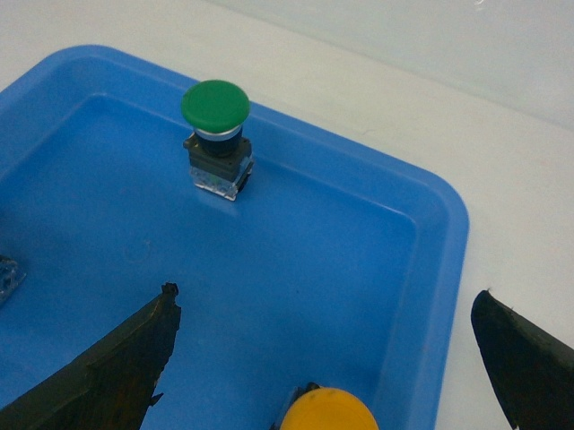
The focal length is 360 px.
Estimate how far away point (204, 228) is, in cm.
24.3
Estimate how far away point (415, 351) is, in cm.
19.7
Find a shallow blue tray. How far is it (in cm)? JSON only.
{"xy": [319, 278], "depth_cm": 23.7}
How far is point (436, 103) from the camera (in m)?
0.346
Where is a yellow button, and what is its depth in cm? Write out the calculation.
Pixel: (324, 408)
Endpoints: (290, 408), (368, 408)
Size in pixels = 368 - 290 = 78 px
Actual size: about 2.9 cm
Depth = focal length * actual size / size in pixels = 360 * 2.9 / 78 = 13.4 cm
